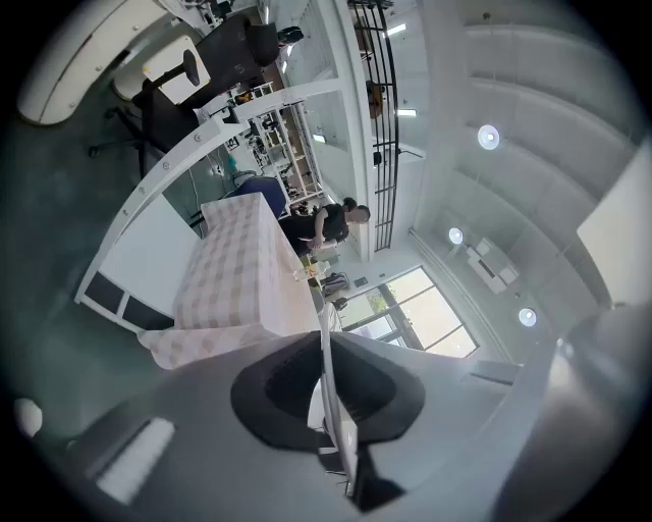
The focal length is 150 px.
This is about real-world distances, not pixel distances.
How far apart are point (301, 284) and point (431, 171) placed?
505.3 centimetres

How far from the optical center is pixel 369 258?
5.440m

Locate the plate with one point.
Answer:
(329,353)

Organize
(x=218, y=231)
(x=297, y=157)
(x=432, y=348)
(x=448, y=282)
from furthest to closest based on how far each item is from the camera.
1. (x=448, y=282)
2. (x=432, y=348)
3. (x=297, y=157)
4. (x=218, y=231)

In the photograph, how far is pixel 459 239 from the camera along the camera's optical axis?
11.490 ft

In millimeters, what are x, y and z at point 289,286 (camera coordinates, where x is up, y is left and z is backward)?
(-116, 148, -624)

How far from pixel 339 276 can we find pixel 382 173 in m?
3.294

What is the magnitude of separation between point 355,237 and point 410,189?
2.376 m

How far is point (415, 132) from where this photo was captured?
3110 millimetres

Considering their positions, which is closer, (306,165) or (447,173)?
(306,165)

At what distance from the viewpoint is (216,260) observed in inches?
17.44

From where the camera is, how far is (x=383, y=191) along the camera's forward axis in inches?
154.35

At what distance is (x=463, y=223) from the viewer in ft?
12.453

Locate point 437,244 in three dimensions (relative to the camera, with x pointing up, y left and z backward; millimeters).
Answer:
(524, -3983, -4789)

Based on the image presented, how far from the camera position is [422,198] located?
4.325 metres

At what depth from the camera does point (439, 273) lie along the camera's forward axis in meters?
4.539

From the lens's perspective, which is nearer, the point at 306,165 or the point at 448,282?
the point at 306,165

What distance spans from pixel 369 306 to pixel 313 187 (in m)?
3.852
